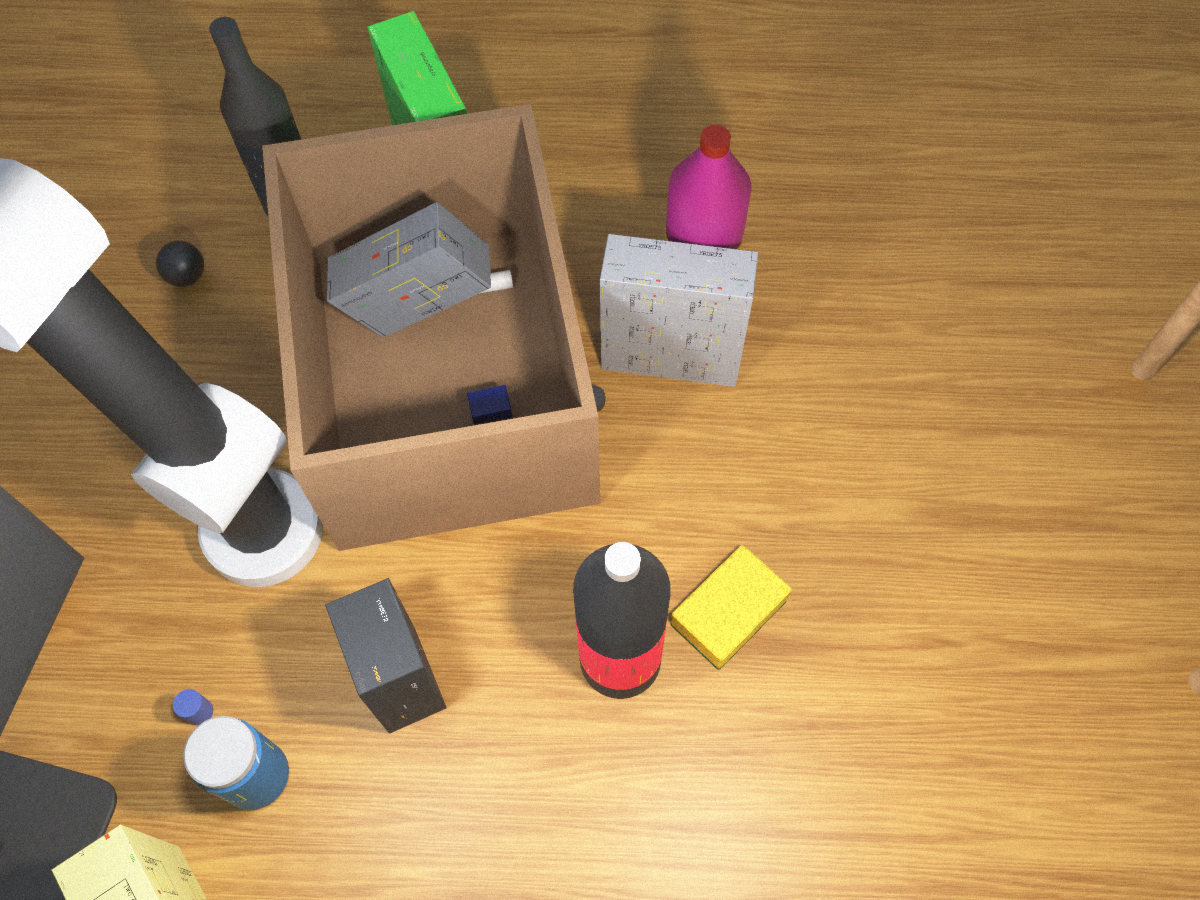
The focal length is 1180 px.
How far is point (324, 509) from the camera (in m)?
1.223
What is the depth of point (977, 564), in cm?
131.5
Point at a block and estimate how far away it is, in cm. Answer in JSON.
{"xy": [490, 405], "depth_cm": 135.2}
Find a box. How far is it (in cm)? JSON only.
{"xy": [409, 271], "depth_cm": 133.0}
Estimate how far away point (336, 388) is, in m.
1.415
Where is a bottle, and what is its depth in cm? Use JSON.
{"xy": [621, 618], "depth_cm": 103.1}
